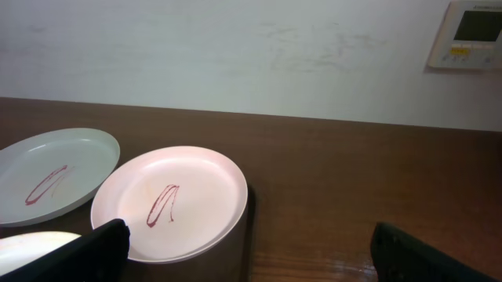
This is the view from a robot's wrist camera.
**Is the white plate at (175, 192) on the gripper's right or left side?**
left

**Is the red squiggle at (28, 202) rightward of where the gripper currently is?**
nope

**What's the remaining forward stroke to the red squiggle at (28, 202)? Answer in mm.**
189 mm

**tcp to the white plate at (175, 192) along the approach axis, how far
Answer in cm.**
21.1 cm

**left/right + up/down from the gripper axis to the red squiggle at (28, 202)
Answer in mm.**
286 mm to the left, 137 mm down

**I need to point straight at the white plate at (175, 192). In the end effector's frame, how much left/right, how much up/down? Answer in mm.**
101 mm to the left, 136 mm down

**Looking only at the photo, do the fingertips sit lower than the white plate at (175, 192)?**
yep

